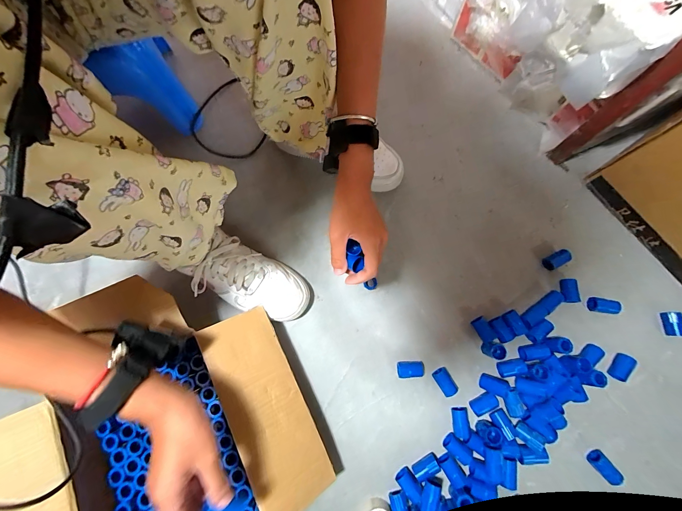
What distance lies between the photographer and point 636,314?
477mm

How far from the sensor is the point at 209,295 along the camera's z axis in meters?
0.510

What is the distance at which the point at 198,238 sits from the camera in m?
0.348

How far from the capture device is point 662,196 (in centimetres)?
44.8

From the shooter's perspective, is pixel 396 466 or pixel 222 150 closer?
pixel 396 466

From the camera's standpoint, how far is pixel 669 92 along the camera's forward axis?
1.264 feet

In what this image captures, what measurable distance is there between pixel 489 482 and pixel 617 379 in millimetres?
258

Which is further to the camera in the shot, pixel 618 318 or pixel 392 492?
pixel 618 318

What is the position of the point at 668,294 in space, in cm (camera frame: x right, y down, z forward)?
(56.4, 6.6, 49.2)

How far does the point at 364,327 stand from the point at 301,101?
358mm

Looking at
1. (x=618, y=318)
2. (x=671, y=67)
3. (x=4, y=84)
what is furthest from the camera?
(x=618, y=318)

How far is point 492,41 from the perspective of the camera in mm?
541

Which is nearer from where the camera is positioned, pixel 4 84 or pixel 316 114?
pixel 4 84

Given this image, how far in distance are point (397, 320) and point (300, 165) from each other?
13.61 inches

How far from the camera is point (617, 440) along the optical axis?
1.454 ft

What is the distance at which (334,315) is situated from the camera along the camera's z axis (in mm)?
490

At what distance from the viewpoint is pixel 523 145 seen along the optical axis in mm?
557

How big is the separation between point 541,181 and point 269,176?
51.6 centimetres

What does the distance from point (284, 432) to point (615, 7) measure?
67.5cm

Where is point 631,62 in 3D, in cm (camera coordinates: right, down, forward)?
(35.4, -23.6, 34.9)

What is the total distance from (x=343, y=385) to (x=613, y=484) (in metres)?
0.408

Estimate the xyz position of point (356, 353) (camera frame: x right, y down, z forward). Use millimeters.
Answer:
(26, 162, 477)

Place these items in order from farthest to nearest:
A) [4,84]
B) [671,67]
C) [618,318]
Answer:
[618,318] → [671,67] → [4,84]
